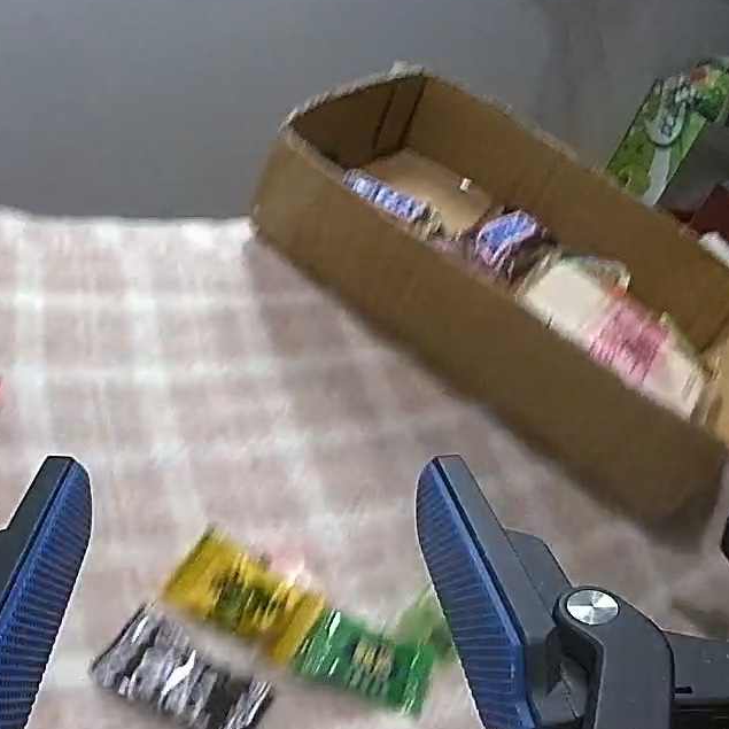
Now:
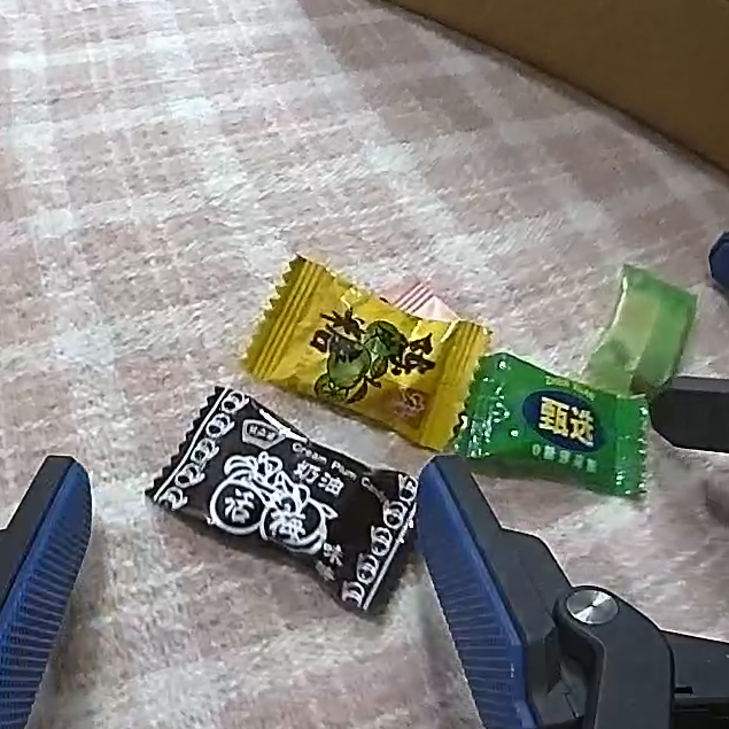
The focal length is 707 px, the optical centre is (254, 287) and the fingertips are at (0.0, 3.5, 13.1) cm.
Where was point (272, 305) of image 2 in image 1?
[188, 554]
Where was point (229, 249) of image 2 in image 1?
[163, 504]
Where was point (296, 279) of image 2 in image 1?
[207, 538]
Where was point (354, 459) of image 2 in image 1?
[225, 666]
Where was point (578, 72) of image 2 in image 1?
[461, 371]
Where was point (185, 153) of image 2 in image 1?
[142, 414]
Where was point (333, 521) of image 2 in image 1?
[206, 703]
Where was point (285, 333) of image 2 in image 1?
[194, 574]
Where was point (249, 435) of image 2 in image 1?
[161, 637]
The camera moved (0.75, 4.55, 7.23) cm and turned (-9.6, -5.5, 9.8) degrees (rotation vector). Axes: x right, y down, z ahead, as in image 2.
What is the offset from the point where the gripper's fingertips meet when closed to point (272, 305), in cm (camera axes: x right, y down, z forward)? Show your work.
Match in image 1: (188, 554)
Lens distortion: too large to triangulate
Estimated depth ≈ 14.9 cm
Right of the camera = (x − centre x) × depth ÷ focal length = (272 − 254) × 14.9 ÷ 707 = 0.4 cm
Down from the camera = (y − centre y) × depth ÷ focal length = (305 − 287) × 14.9 ÷ 707 = 0.4 cm
From the fingertips = (right, down, depth) − fingertips = (0.4, 0.4, 14.9) − (0.0, 3.5, 13.1) = (0.4, -3.1, 1.8) cm
Between the fingers? no
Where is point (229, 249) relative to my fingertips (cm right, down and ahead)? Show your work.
Match in image 1: (163, 504)
Lens distortion: too large to triangulate
Estimated depth ≈ 17.2 cm
Right of the camera = (x − centre x) × depth ÷ focal length = (229 − 254) × 17.2 ÷ 707 = -0.6 cm
Down from the camera = (y − centre y) × depth ÷ focal length = (249 − 287) × 17.2 ÷ 707 = -0.9 cm
From the fingertips = (right, down, depth) − fingertips = (-0.6, -0.9, 17.2) − (0.0, 3.5, 13.1) = (-0.6, -4.4, 4.1) cm
Between the fingers? no
